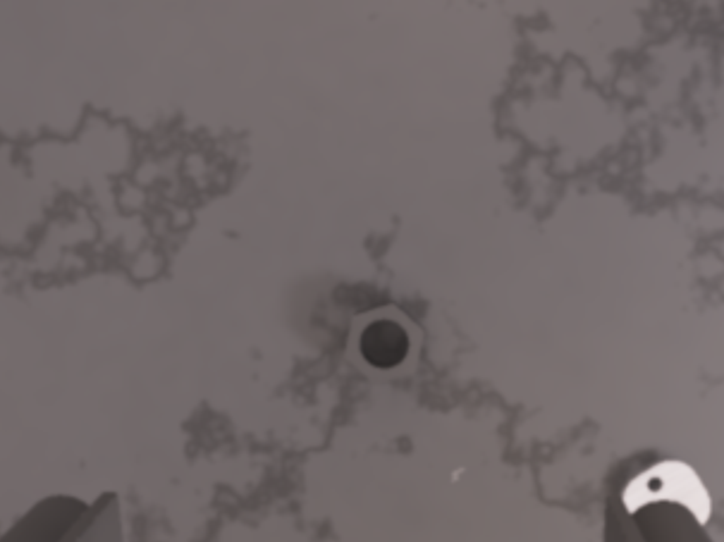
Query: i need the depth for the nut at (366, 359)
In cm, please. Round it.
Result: 17
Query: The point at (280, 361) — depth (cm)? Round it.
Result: 17
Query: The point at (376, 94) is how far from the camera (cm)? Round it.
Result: 17
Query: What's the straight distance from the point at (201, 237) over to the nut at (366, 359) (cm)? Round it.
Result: 5
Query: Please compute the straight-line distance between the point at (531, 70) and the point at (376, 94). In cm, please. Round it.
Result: 4
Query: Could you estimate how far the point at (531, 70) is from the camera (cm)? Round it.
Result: 17
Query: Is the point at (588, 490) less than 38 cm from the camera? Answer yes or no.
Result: yes
